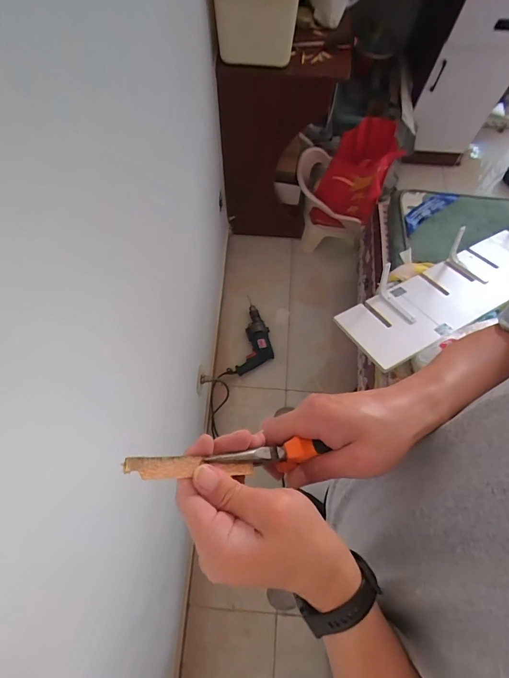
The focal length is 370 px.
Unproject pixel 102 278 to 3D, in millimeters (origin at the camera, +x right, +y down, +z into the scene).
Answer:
(-502, -200, 1209)

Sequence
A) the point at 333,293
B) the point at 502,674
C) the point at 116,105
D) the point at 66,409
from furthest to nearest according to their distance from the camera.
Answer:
the point at 333,293 > the point at 66,409 > the point at 116,105 > the point at 502,674

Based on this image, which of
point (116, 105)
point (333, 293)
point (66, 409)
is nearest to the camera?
point (116, 105)

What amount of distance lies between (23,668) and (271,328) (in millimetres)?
1311

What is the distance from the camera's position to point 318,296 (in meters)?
1.81

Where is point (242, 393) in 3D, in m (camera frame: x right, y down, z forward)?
(-0.051, 0.230, 1.534)

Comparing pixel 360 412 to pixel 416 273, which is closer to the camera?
pixel 360 412

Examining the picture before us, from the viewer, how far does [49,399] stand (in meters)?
1.25

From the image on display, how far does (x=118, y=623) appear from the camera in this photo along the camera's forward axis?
1155 mm

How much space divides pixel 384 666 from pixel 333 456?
0.14 m

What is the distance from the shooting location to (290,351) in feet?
5.34

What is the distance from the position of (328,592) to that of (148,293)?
46.26 inches

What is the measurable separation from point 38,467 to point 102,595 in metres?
0.45

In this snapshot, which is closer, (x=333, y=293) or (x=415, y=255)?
(x=415, y=255)

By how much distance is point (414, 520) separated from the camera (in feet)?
0.97

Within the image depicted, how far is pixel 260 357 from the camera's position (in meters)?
1.59

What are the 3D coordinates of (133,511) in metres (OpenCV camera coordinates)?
(-0.427, 0.609, 1.294)

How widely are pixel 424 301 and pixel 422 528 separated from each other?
964 mm

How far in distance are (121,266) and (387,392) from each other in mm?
1094

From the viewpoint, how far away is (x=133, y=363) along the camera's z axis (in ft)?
4.39

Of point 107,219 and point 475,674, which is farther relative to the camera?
point 107,219

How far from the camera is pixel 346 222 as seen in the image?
156.2 cm

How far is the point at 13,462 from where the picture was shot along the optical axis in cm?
118.4
